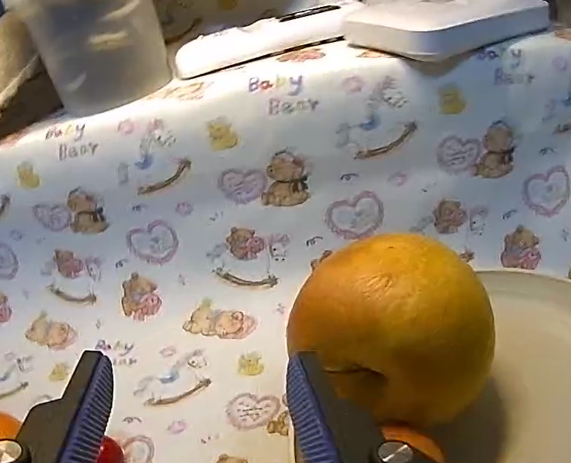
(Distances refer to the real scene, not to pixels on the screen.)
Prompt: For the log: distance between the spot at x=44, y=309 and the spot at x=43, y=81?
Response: 0.175m.

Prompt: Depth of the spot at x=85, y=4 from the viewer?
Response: 0.234m.

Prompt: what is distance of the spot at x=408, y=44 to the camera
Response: 0.227m.

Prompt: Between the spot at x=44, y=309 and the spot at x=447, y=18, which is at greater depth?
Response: The spot at x=44, y=309.

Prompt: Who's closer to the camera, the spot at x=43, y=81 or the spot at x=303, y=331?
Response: The spot at x=303, y=331.

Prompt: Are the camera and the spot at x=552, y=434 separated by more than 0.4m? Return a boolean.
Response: False

